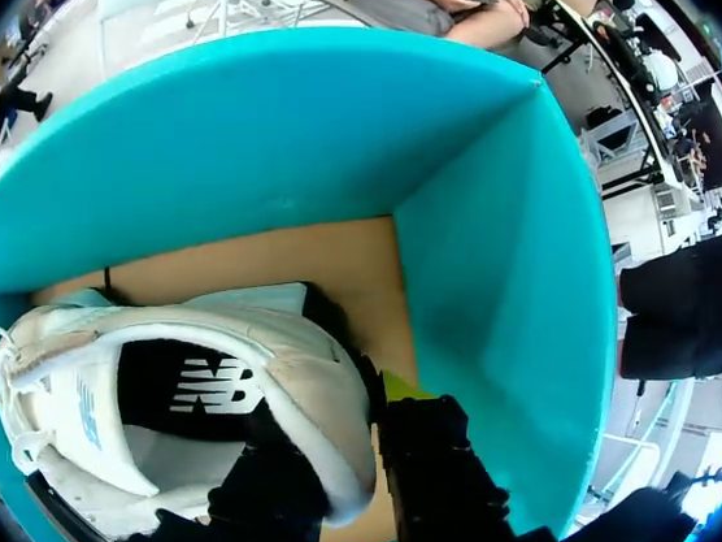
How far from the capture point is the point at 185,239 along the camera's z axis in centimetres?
13.3

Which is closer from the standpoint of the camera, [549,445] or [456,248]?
[549,445]

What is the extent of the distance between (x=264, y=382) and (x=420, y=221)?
0.361 ft

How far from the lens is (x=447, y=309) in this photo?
0.13 meters

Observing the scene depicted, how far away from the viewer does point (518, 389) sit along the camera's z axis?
0.264 feet

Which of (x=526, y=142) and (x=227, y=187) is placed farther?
(x=227, y=187)

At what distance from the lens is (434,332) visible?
145 millimetres

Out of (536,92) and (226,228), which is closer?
(536,92)

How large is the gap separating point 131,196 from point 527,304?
0.14m

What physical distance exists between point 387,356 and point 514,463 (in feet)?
0.35

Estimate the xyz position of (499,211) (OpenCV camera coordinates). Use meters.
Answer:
(0.046, -0.020, 0.080)

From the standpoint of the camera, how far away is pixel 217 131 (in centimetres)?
5.5

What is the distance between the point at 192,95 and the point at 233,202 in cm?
6.6

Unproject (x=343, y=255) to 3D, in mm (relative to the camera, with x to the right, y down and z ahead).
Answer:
(-11, -10, 170)

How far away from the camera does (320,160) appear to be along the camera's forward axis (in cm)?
8.6

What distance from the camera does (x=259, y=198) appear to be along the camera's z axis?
0.349 ft

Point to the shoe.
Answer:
[185,382]

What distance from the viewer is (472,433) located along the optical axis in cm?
11.4
